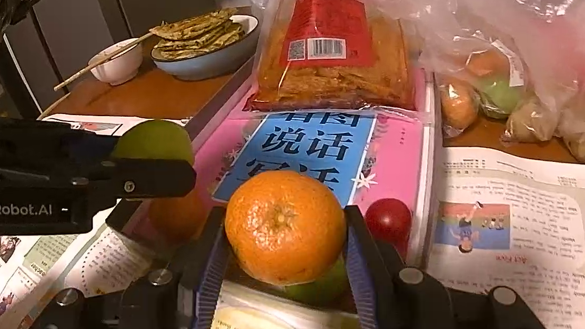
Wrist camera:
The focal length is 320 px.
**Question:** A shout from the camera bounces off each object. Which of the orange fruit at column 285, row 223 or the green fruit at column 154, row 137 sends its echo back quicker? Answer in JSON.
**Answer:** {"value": "the orange fruit"}

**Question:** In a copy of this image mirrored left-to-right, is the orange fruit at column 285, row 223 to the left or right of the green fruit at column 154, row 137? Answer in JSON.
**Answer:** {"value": "left"}

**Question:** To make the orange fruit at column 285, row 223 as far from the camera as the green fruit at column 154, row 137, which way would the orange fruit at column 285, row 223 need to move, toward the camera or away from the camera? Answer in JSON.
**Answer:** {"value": "away from the camera"}

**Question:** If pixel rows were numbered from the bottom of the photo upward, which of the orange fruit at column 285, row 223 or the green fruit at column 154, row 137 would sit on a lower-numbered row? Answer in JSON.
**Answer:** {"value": "the orange fruit"}

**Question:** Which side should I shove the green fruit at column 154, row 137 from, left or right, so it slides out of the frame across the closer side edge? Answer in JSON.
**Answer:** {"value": "right"}

